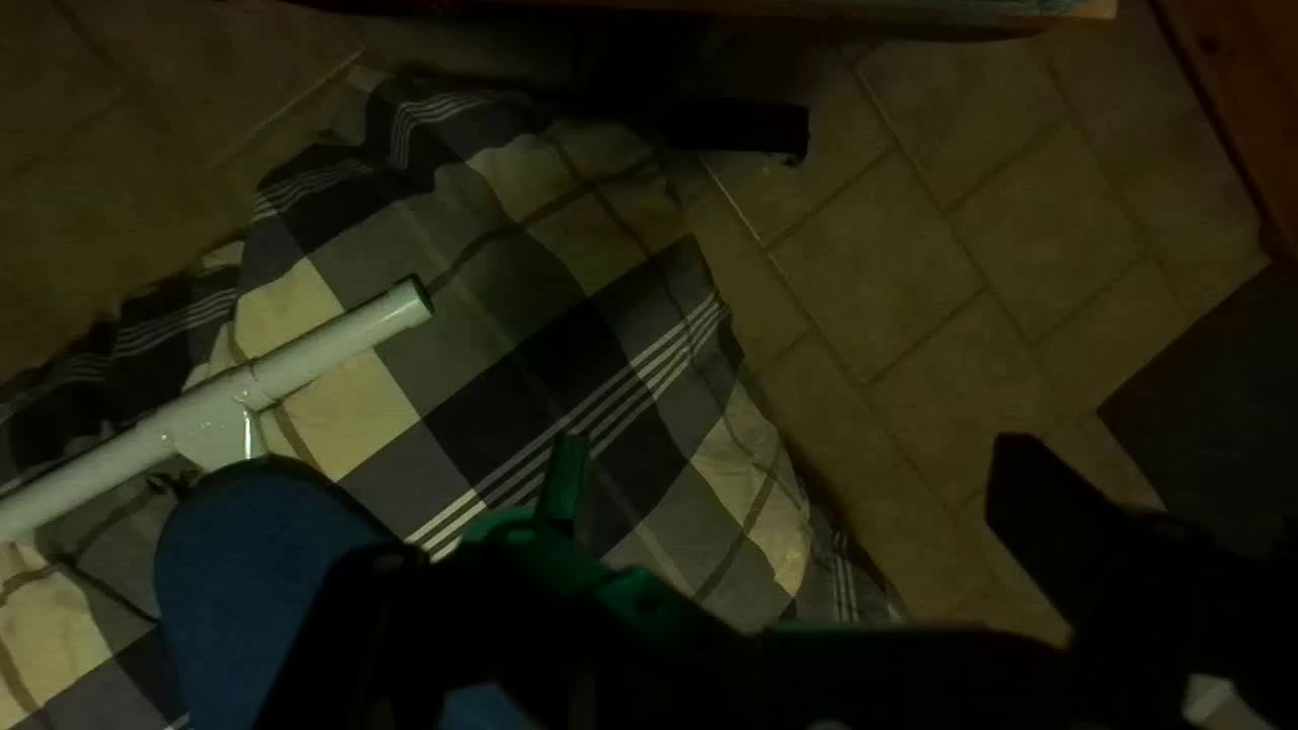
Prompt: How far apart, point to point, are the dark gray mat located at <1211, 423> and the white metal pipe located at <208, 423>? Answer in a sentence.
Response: As the crow flies, the dark gray mat located at <1211, 423> to the white metal pipe located at <208, 423> is 169.4 cm.

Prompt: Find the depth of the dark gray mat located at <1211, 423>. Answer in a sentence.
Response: The distance between the camera and the dark gray mat located at <1211, 423> comes out to 146.2 cm.

